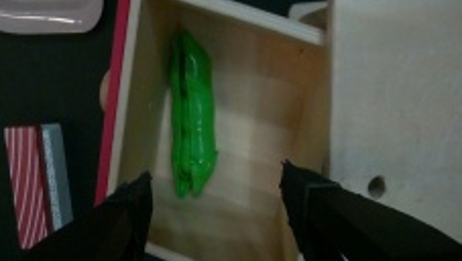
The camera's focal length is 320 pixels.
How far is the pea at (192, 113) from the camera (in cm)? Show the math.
Physical span ≈ 3.2 cm
Opposite edges: (171, 114), (214, 113)
Apparent span = √((214 - 171)² + (114 - 113)²) = 43 px
Depth = focal length × physical span / apparent span = 320 × 3.2 / 43 = 23.8 cm
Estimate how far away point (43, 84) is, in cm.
26.2
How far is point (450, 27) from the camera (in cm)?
13.4
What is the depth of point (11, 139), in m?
0.24
